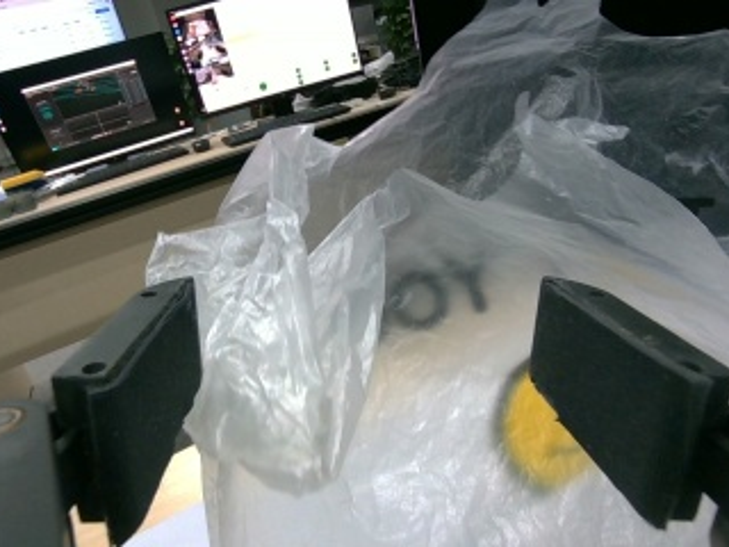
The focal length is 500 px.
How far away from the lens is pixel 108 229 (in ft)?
4.708

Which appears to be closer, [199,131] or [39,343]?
[39,343]

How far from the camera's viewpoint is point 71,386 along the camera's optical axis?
0.208 ft

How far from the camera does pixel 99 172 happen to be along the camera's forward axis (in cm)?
162.5

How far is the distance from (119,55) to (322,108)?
2.336 ft

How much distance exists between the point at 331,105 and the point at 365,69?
0.313 metres

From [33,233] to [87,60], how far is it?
924mm

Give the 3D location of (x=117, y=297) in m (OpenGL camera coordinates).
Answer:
(-0.791, -0.076, -1.522)

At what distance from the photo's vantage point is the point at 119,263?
149.0cm

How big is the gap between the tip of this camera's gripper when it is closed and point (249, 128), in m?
1.724

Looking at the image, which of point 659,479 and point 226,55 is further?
point 226,55

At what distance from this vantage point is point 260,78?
1.741m

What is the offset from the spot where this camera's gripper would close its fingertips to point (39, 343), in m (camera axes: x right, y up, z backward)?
(-0.990, -0.204, -1.315)

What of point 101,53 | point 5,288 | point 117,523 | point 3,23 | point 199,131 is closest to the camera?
point 117,523

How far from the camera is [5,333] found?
136.6 cm

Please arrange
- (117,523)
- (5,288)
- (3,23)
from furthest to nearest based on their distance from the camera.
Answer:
1. (3,23)
2. (5,288)
3. (117,523)

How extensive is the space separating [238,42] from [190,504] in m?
1.641

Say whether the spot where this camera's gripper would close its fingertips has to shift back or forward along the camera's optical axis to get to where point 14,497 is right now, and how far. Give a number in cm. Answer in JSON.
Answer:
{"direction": "back", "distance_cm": 6.5}

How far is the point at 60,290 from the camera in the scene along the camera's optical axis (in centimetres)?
141.7

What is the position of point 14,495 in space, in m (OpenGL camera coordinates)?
(-0.037, -0.023, -0.049)

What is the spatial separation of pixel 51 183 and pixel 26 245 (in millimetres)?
283

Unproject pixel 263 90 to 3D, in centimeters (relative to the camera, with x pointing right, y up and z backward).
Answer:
(-36.8, 66.3, -176.1)

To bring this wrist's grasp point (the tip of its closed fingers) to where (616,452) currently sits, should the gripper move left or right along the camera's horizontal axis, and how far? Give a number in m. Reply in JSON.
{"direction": "right", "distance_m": 0.039}

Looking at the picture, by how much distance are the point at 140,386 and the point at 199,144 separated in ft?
5.554

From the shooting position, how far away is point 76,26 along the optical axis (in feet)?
12.603

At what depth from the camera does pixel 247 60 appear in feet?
5.598

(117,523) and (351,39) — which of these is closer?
(117,523)
